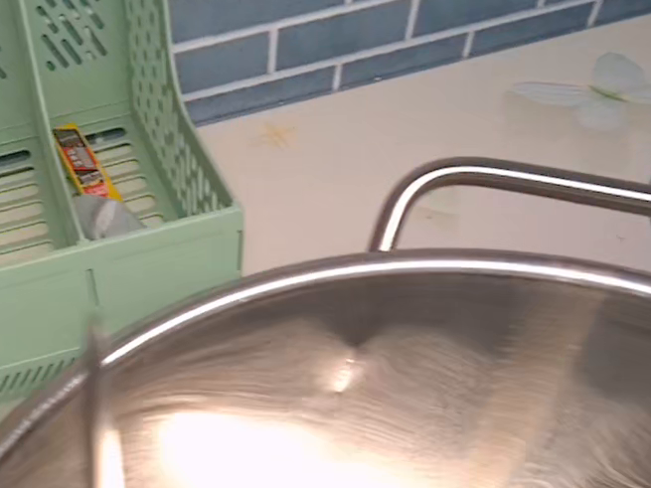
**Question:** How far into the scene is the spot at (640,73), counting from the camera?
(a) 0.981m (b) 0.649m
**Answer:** b

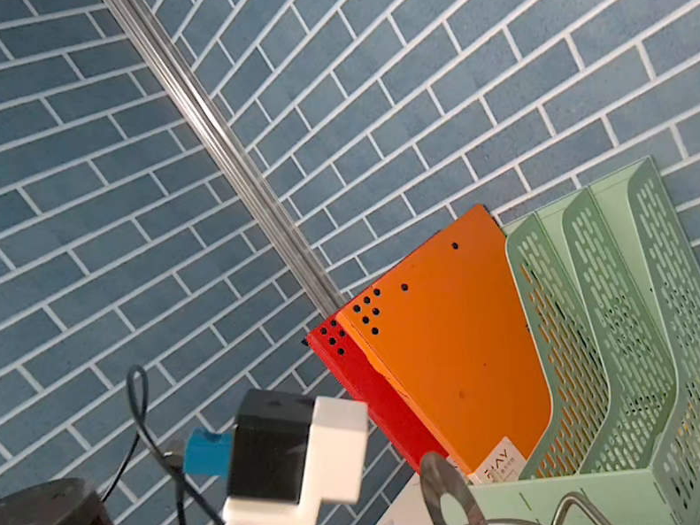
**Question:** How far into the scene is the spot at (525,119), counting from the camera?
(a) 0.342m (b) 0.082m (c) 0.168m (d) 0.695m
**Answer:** d

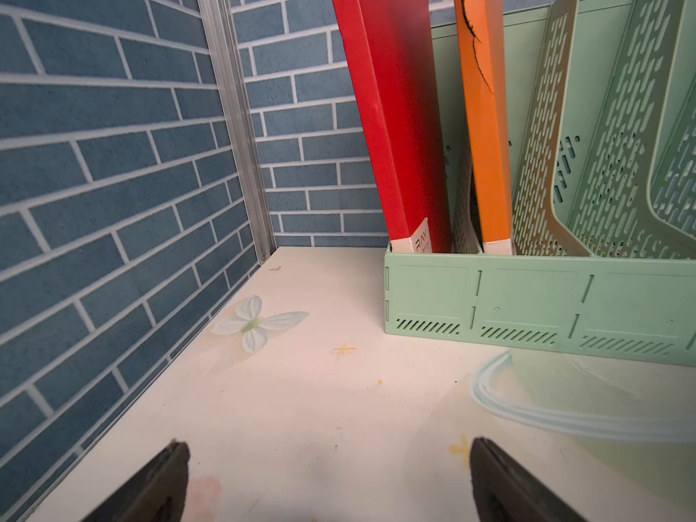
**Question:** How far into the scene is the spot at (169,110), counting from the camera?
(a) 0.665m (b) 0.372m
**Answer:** b

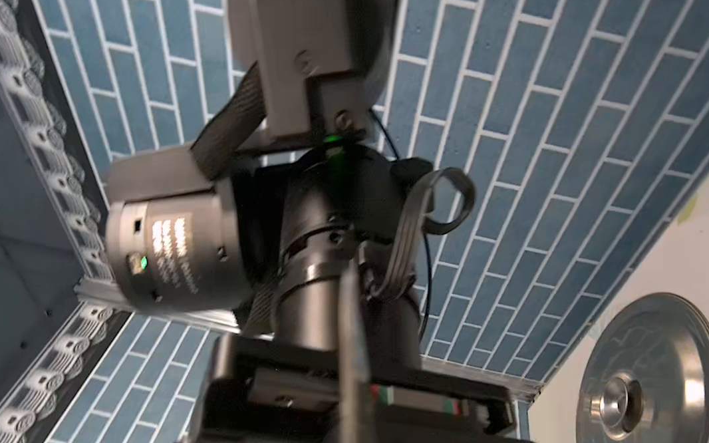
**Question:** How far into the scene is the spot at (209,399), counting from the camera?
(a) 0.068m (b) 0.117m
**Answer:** b

